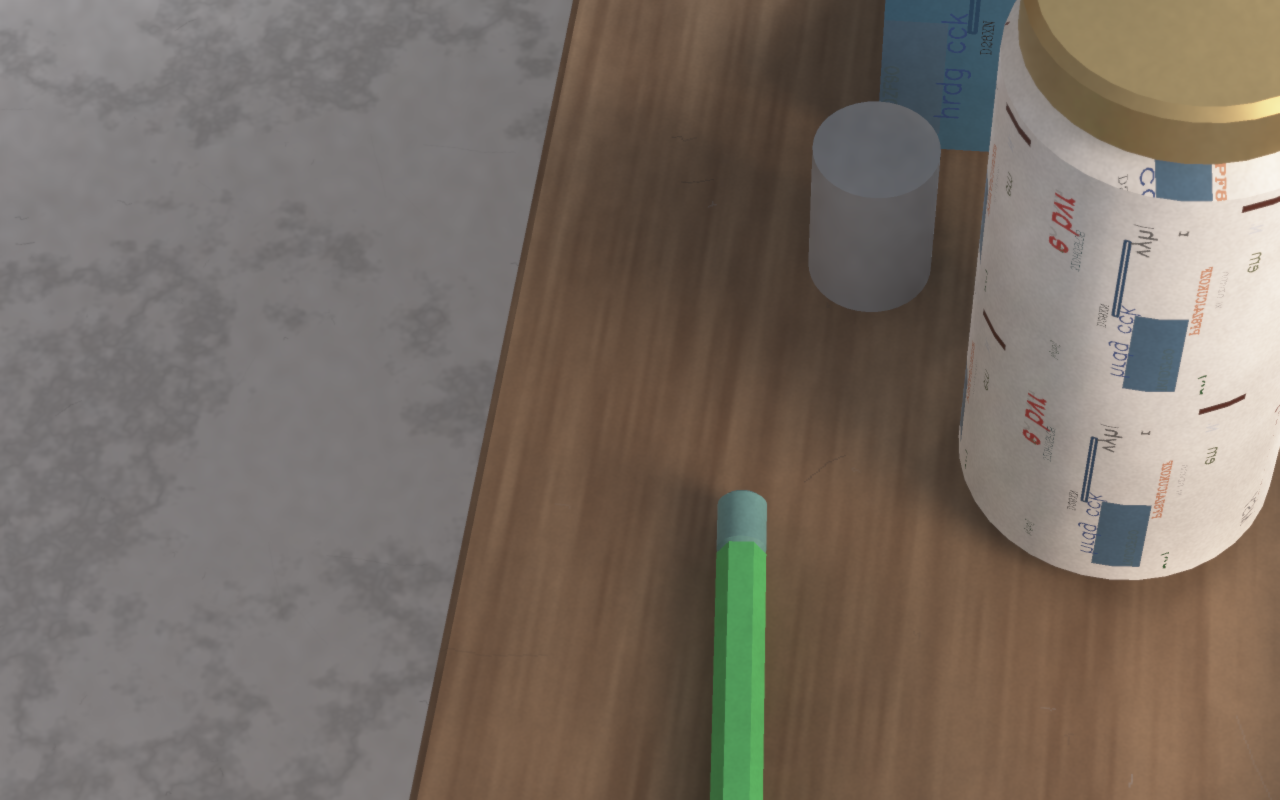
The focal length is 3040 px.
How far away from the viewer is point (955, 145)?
0.72 m

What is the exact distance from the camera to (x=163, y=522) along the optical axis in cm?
175.7

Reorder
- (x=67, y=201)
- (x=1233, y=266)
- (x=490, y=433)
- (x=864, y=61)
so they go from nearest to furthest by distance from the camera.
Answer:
1. (x=1233, y=266)
2. (x=490, y=433)
3. (x=864, y=61)
4. (x=67, y=201)

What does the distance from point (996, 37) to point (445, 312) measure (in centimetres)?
117.4

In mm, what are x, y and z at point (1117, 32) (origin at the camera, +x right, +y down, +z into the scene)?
(85, -65, 539)

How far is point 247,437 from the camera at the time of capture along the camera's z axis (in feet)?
5.88

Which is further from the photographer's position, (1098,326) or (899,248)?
(899,248)

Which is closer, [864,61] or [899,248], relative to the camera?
[899,248]

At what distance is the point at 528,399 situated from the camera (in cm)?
67.9

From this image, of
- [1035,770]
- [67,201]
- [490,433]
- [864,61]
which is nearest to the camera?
[1035,770]

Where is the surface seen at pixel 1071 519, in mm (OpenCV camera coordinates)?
(89, 25, 627)

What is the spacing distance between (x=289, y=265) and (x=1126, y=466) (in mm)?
1302

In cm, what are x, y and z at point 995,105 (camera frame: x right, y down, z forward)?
(6.7, -5.6, 57.4)

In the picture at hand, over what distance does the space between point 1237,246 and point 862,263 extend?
139 mm

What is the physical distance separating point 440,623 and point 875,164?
1.07 meters

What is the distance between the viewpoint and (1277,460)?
2.182ft

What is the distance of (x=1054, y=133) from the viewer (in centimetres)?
54.9

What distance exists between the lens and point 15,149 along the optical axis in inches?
75.96

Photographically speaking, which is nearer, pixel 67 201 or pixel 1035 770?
pixel 1035 770

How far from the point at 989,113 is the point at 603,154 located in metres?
0.09

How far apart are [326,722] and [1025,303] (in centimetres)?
113.3

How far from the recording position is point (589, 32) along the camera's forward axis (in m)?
0.74

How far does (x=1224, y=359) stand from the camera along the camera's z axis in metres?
0.58
